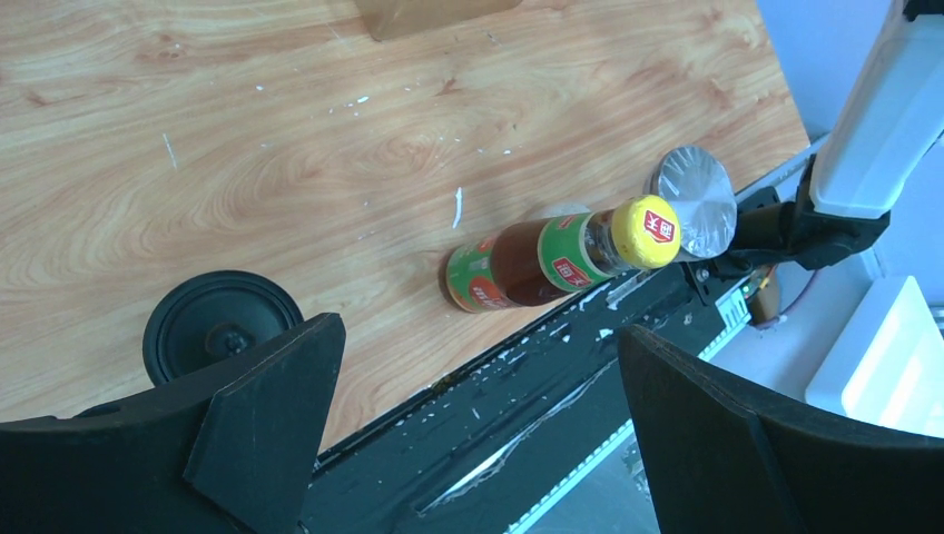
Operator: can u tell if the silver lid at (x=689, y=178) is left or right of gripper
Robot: right
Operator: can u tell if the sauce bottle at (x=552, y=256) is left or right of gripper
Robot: right
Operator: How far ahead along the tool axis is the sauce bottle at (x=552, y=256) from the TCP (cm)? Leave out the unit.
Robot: 8.4
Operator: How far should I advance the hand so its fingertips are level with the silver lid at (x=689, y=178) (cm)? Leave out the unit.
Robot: 14.3
